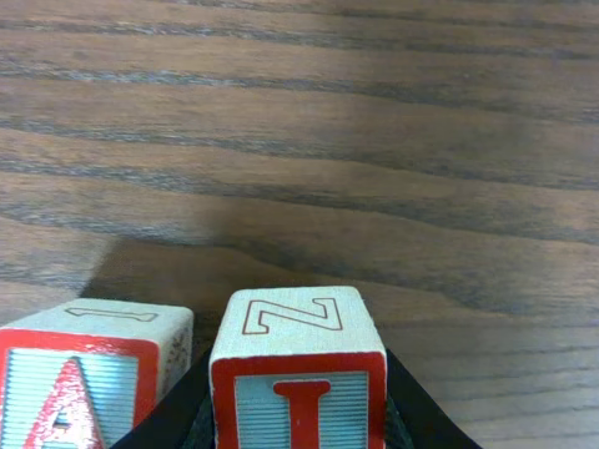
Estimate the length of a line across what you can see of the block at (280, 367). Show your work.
Physical size: about 3.0 cm
Endpoints: (210, 367), (386, 367)
Size in pixels = 386 - 210 = 176 px
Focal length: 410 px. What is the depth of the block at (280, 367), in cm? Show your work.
Depth = focal length * physical size / size in pixels = 410 * 3.0 / 176 = 7.0 cm
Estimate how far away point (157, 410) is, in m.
0.064
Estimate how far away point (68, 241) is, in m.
0.099
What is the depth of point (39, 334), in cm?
7.6
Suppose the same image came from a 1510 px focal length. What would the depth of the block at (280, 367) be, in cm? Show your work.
Depth = focal length * physical size / size in pixels = 1510 * 3.0 / 176 = 25.7 cm
